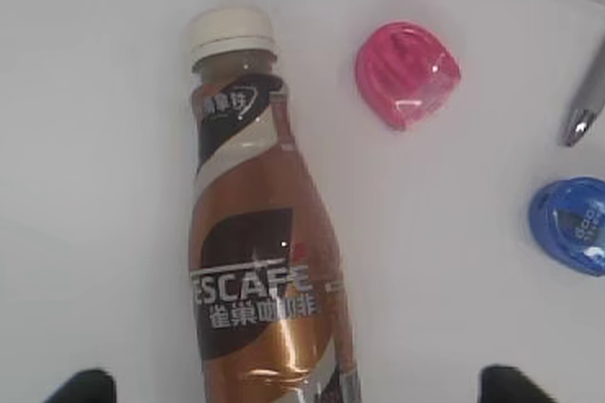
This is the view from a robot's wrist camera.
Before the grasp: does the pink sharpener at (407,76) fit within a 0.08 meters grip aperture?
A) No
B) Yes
B)
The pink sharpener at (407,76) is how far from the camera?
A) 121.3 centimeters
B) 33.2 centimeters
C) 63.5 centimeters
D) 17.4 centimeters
B)
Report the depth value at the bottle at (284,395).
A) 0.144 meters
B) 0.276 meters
B)
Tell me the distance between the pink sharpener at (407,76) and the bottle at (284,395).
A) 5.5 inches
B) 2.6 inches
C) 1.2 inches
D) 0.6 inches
A)
